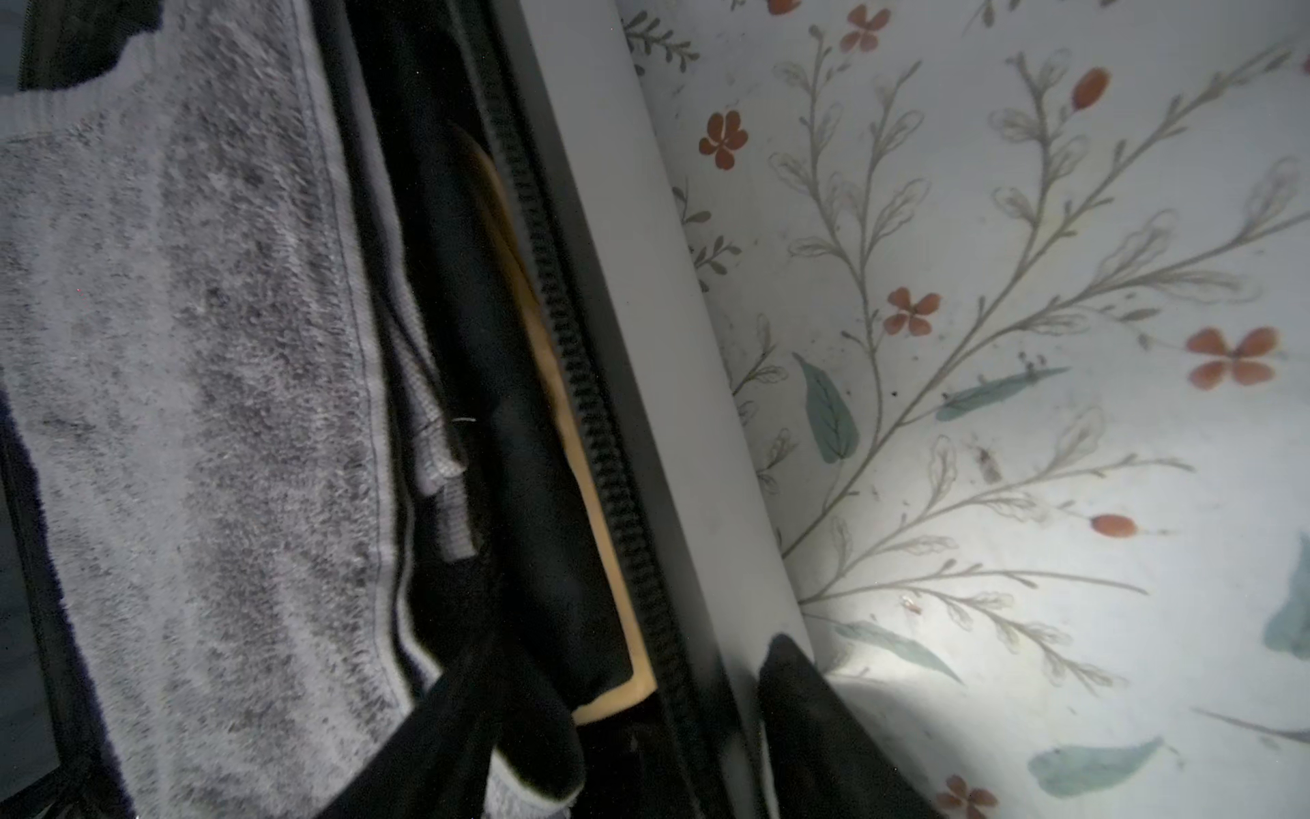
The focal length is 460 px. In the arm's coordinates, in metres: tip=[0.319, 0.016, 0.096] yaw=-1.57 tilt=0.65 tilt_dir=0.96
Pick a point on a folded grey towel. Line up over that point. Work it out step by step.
Folded grey towel: at (178, 355)
Spot straight below the gripper: (751, 524)
Error right in the picture ≈ -0.114 m
Error up in the picture ≈ 0.058 m
Picture right, in the arm's axes = (cos(yaw), sin(yaw)) = (cos(-1.57), sin(-1.57)) = (0.001, -1.000)
Picture up, in the arm's axes = (-sin(yaw), cos(yaw)) = (1.000, 0.001)
Move = error right * picture right + error up * picture up = -0.114 * (0.001, -1.000) + 0.058 * (1.000, 0.001) = (0.058, 0.114) m
Target = tip + move = (0.319, 0.016) + (0.058, 0.114) = (0.377, 0.130) m
Distance to move = sqrt(0.058^2 + 0.114^2) = 0.128 m
Lined up already (within 0.02 m)? 0.128 >= 0.02, so no
